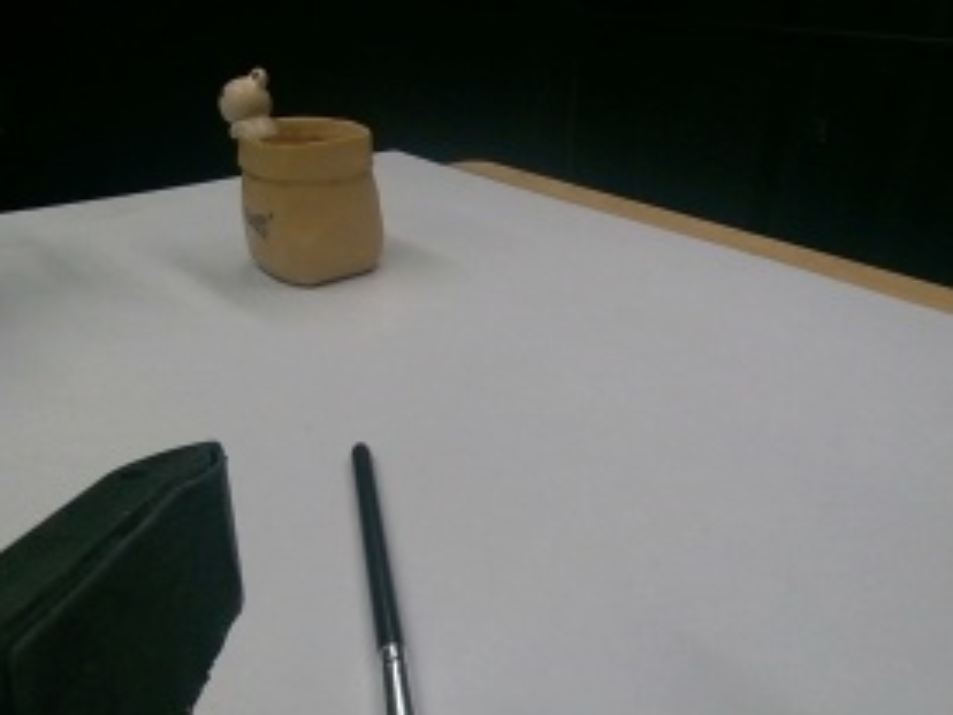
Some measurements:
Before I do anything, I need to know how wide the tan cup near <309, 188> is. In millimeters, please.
Around 73 mm

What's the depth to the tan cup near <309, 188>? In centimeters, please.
Around 39.5 cm

